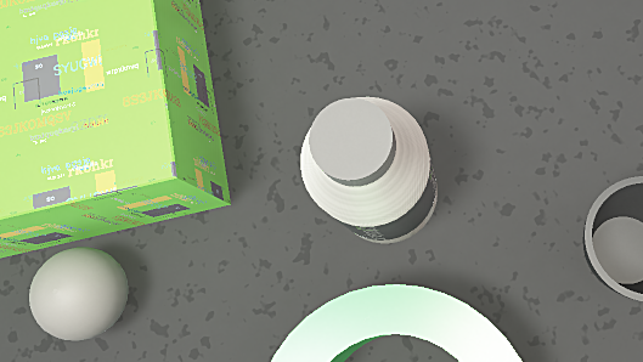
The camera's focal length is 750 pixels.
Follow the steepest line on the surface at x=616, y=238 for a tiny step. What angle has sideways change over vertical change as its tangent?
90°
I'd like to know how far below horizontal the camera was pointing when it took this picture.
74°
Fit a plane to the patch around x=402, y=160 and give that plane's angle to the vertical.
30°
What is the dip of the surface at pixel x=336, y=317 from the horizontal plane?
0°
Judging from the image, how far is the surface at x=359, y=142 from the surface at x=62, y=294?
16 cm
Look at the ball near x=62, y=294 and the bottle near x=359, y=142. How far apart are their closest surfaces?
10 cm
